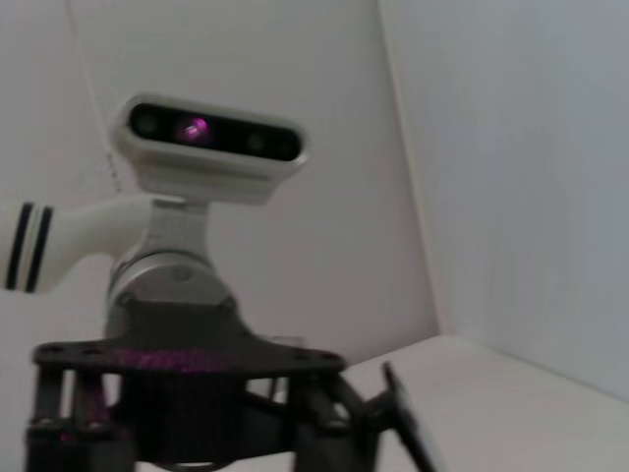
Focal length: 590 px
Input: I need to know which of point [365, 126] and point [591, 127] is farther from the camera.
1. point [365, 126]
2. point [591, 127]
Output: 1
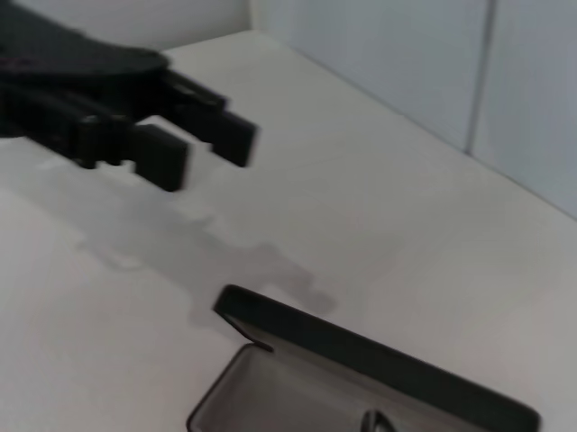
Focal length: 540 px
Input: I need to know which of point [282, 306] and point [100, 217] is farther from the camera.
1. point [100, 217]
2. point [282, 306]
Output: 1
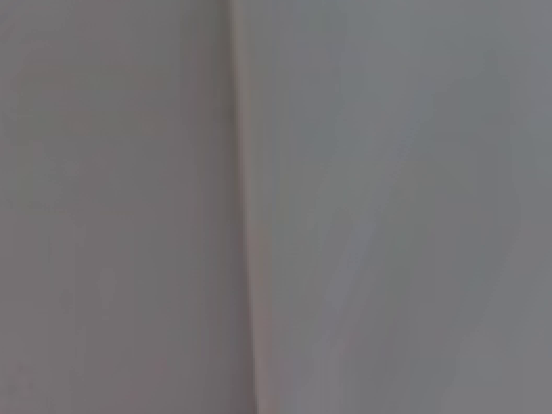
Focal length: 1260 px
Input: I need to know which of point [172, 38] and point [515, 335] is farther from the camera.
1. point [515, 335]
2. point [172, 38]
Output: 2
